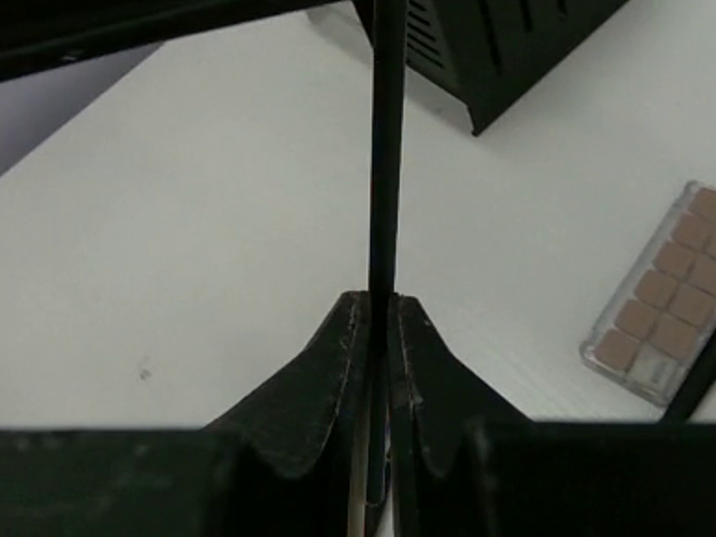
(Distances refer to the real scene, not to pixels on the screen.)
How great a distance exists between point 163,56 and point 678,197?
1.537 ft

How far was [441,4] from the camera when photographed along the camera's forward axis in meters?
0.41

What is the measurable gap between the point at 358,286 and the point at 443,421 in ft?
1.28

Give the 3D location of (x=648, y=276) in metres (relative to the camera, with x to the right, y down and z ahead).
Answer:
(0.161, 0.004, 0.401)

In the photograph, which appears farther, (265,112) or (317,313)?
(265,112)

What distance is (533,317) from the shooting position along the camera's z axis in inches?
16.61

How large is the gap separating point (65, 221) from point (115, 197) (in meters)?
0.05

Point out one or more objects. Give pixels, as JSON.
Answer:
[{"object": "thin brush", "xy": [385, 45]}]

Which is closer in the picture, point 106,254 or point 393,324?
point 393,324

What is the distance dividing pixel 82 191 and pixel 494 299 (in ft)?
1.19

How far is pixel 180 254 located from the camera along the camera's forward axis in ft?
1.76

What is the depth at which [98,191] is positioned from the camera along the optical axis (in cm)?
60.0

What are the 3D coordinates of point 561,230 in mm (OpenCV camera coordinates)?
(125, -23, 443)

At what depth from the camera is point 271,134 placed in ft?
1.87

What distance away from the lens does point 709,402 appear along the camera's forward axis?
0.37 m

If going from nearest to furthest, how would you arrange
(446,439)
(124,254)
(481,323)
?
(446,439)
(481,323)
(124,254)

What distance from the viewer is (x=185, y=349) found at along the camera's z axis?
49.2 centimetres

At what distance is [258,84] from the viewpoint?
604mm
